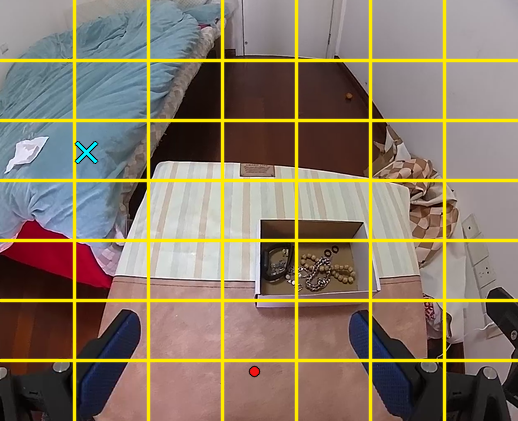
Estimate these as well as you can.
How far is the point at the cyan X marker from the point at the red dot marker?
Straight line: 0.49 meters.

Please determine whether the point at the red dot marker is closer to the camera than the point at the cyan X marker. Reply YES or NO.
YES

